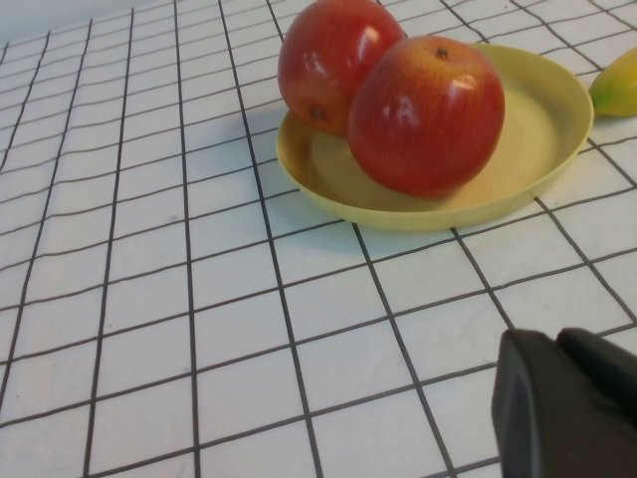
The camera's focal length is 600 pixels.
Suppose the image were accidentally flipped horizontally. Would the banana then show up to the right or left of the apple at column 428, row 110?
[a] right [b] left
b
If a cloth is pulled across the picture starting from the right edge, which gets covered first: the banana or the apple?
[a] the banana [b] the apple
a
